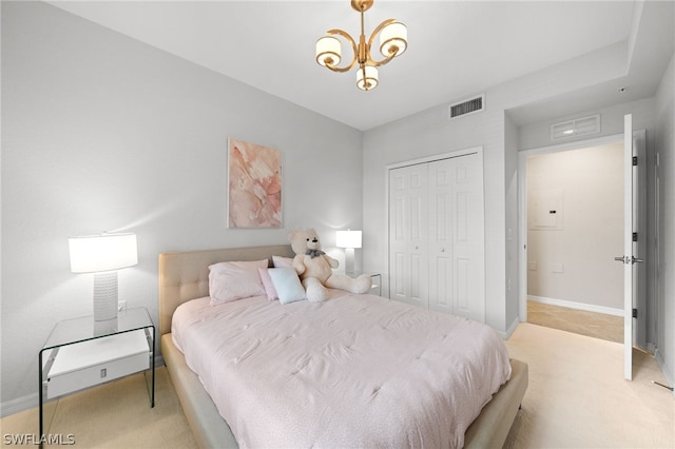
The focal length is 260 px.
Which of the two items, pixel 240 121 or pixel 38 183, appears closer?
pixel 38 183

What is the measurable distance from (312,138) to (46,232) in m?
2.67

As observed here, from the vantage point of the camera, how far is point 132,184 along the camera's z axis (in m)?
2.13

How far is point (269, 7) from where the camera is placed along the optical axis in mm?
1857

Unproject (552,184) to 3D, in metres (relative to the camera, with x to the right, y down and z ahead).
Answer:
(3.42, -0.63, 4.13)

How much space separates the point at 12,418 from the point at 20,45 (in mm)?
2426

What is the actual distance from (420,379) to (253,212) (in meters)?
2.30

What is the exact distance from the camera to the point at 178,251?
7.76ft

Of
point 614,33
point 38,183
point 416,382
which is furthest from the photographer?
point 614,33

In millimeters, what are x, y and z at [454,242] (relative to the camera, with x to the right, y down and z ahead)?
(1453, 230, 3230)

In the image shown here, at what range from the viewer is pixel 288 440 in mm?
851

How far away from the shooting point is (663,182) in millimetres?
2225

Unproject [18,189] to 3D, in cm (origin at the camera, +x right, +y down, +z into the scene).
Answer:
(-211, -23, 171)

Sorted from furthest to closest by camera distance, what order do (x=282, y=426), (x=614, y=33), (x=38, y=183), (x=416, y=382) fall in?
(x=614, y=33) → (x=38, y=183) → (x=416, y=382) → (x=282, y=426)

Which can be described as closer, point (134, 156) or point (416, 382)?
point (416, 382)

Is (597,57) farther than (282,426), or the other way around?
(597,57)

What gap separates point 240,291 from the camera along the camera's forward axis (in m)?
2.29

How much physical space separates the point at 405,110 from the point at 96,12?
312 centimetres

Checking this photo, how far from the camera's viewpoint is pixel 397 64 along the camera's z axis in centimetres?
250

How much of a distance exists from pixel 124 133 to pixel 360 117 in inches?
107

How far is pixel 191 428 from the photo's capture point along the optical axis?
1437 millimetres

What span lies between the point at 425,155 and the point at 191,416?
3.49 meters

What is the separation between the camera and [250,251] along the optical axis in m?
2.73
